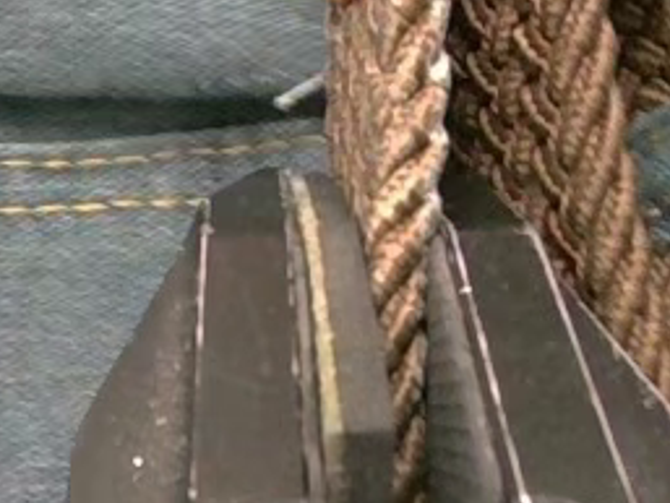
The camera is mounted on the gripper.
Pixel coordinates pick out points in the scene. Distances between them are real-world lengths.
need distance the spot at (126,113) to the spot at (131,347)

0.062 meters.

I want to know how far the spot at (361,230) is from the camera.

0.074 meters.

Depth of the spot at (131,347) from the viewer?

0.066 meters.

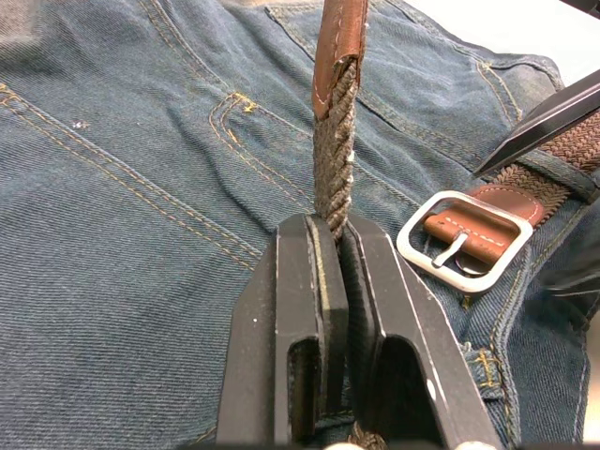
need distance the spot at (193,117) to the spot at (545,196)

0.187 meters.

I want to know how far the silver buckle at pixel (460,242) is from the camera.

0.147 meters.

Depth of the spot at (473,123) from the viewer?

0.237 meters.

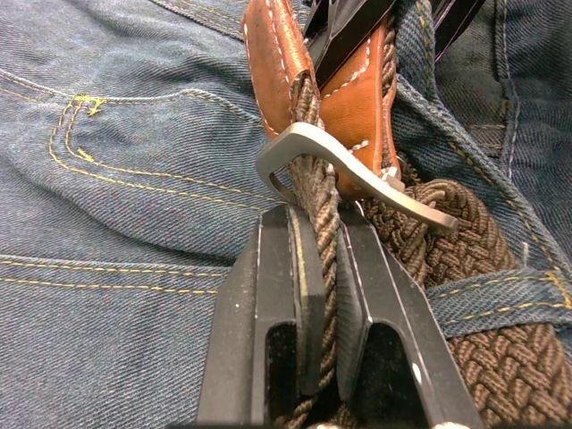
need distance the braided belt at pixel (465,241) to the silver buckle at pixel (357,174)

0.034 meters.

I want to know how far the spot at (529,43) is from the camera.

0.147 meters.

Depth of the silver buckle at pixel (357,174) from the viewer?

0.070 meters.

